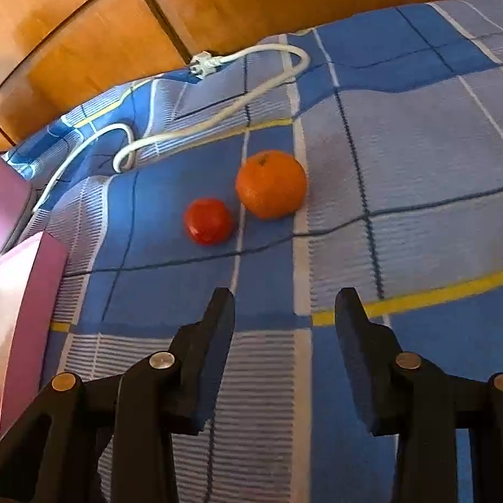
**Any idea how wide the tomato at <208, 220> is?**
About 3.2 centimetres

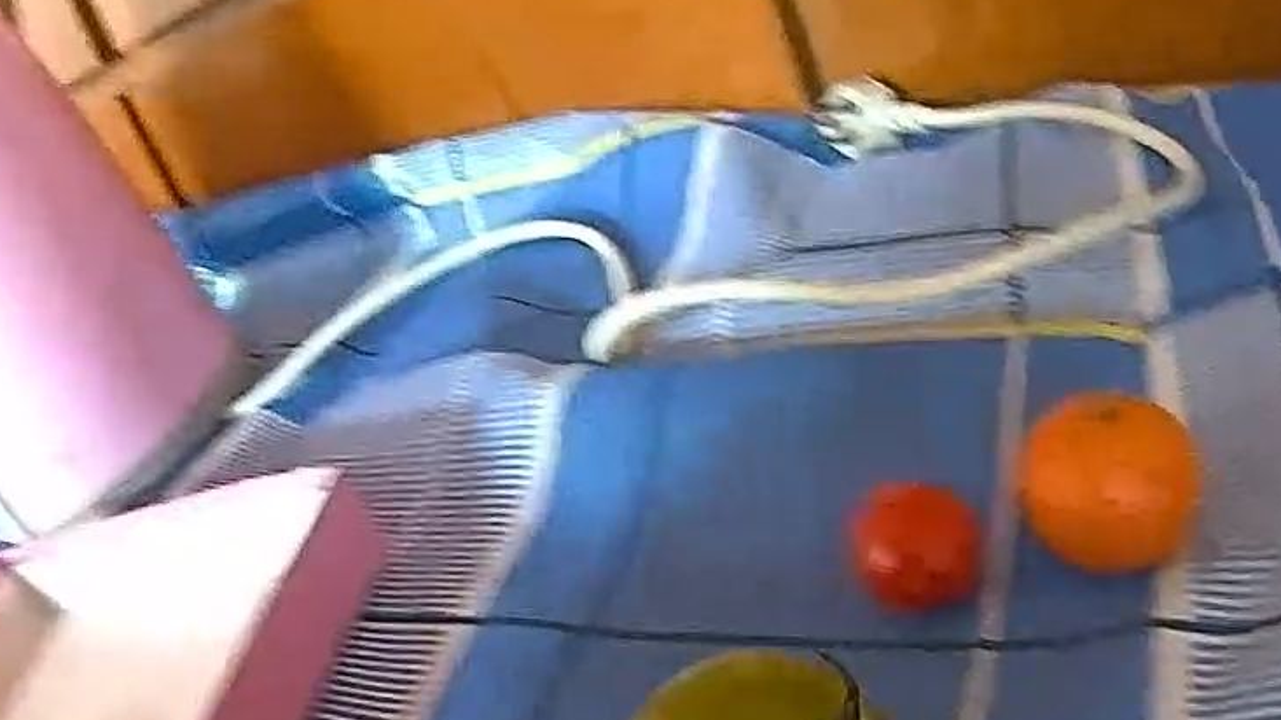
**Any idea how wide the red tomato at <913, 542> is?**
About 2.9 centimetres

